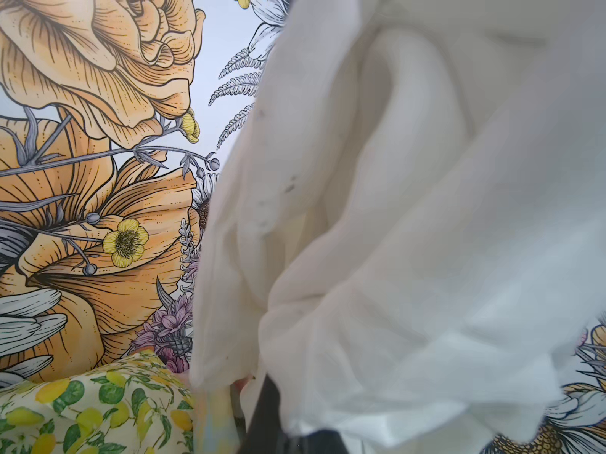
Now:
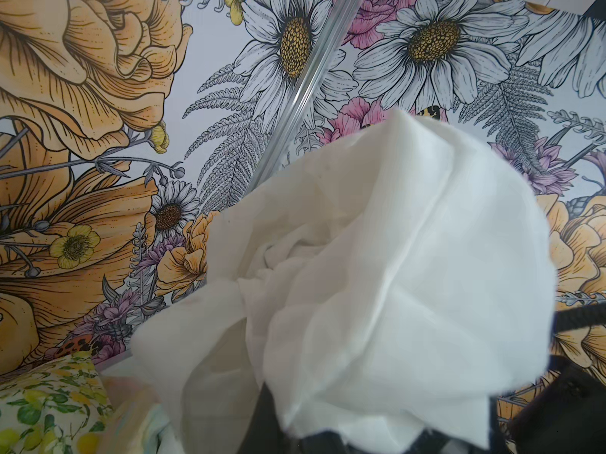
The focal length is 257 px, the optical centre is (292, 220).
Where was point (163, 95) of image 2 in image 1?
[187, 81]
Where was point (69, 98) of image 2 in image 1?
[104, 85]
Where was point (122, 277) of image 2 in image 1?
[175, 280]
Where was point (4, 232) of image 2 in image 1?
[60, 224]
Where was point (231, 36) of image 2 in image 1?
[241, 20]
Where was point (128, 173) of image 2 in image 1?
[166, 163]
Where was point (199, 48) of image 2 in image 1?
[213, 33]
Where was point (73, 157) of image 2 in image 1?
[113, 145]
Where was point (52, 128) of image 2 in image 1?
[92, 116]
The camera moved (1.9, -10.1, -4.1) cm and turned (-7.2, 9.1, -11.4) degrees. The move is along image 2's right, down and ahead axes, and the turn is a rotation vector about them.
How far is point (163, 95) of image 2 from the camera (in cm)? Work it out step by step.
Match in image 1: (187, 81)
Lens distortion: small, but non-square pixels can throw off triangulation
Depth by eye ≈ 36.3 cm
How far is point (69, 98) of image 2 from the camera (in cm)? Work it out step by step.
Match in image 1: (104, 85)
Lens distortion: small, but non-square pixels can throw off triangulation
Depth by eye ≈ 27.9 cm
